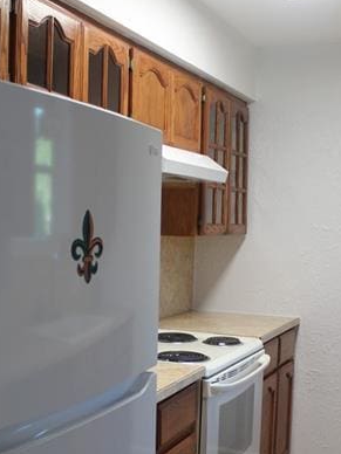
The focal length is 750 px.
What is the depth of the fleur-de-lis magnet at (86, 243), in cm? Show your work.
Edge pixels: (88, 209), (86, 283)
Physical size ≈ 13.8 cm
Size in pixels = √((88 − 86)² + (283 − 209)²) = 74 px
Distance from the camera = focal length × physical size / size in pixels = 750 × 13.8 / 74 = 139.9 cm
